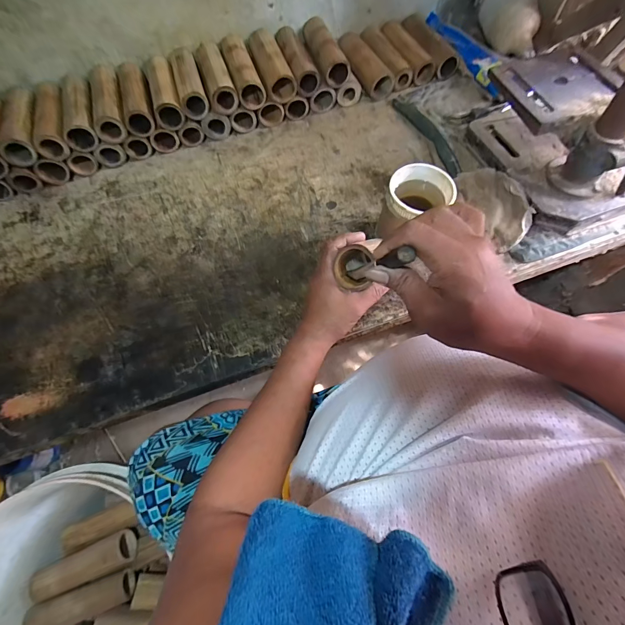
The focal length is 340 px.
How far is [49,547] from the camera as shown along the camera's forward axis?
2.105ft

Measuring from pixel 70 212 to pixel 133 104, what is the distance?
0.239m

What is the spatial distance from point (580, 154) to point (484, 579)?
59.2cm

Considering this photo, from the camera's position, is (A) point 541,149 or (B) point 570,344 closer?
(B) point 570,344

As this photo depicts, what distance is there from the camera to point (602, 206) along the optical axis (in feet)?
1.762

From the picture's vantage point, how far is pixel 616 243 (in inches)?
22.83

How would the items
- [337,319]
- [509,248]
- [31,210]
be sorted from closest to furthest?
[337,319], [509,248], [31,210]

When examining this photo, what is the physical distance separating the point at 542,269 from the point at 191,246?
2.027 ft

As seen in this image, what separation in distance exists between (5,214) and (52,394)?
409mm

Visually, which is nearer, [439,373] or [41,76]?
[439,373]

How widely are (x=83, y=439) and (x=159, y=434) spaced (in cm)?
76.0

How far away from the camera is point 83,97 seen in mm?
664

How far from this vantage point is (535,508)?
0.754 feet

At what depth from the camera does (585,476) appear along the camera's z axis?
231mm

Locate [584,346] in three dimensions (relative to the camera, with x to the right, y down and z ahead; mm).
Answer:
(203, 25, 254)

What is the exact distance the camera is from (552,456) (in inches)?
9.67

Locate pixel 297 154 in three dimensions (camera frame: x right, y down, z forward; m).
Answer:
(-0.031, -0.328, 0.706)

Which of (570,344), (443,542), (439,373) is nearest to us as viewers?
(443,542)

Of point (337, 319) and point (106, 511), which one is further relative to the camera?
point (106, 511)

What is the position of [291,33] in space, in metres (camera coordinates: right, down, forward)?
(-0.044, -0.594, 0.725)

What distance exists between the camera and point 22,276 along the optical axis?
61.7cm

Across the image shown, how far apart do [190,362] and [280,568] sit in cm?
38.4

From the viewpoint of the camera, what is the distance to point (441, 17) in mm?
804
